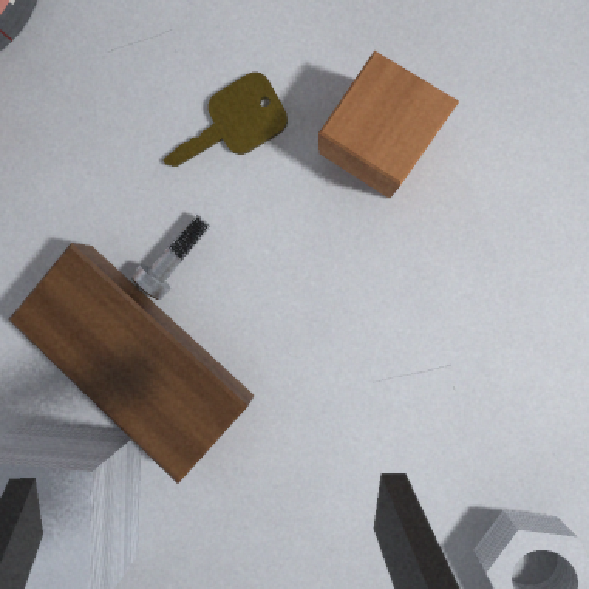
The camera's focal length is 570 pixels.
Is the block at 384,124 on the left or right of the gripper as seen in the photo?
right

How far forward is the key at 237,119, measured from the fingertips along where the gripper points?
14.2 cm

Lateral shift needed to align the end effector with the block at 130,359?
left 2.9 cm

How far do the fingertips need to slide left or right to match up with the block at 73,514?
left 4.5 cm

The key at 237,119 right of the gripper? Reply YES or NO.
YES

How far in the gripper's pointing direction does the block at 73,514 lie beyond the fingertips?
5.7 cm

